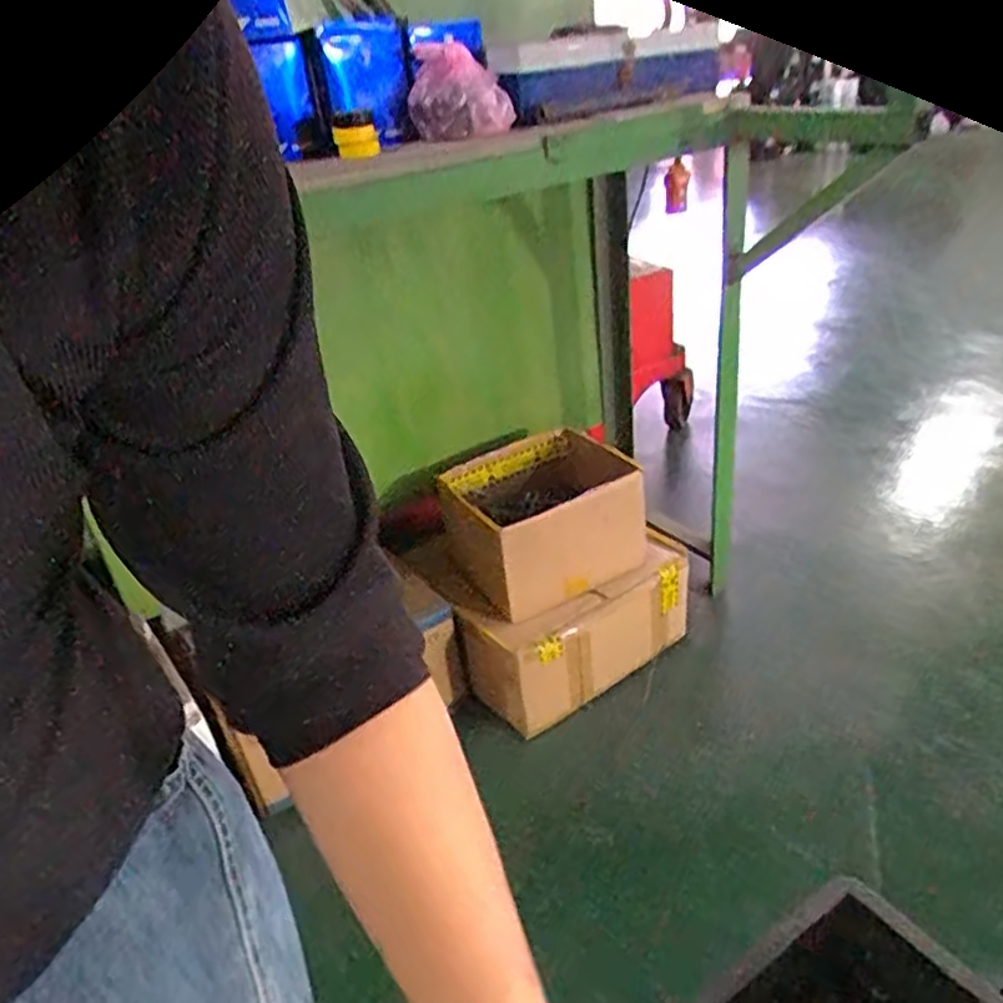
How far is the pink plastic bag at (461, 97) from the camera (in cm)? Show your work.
Opposite edges: (407, 107), (513, 107)
Real span ~ 14.0 cm
Span in the image = 513 - 407 = 106 px
Focal length ~ 790 px
Depth = focal length * real span / span in the image = 790 * 14.0 / 106 = 104.3 cm
